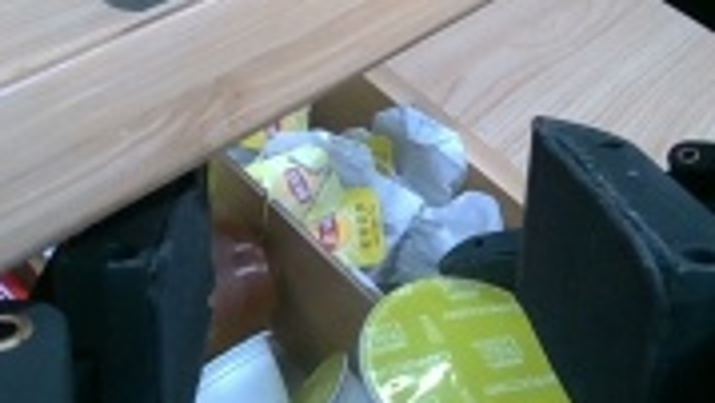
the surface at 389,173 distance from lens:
311 mm
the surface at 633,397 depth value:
81 mm
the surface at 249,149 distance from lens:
309 mm
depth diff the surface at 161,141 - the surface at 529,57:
-384 mm
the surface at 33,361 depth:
65 mm
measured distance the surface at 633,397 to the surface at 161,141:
49 mm
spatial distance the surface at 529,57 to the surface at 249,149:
211 mm
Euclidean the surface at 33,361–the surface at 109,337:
10 mm
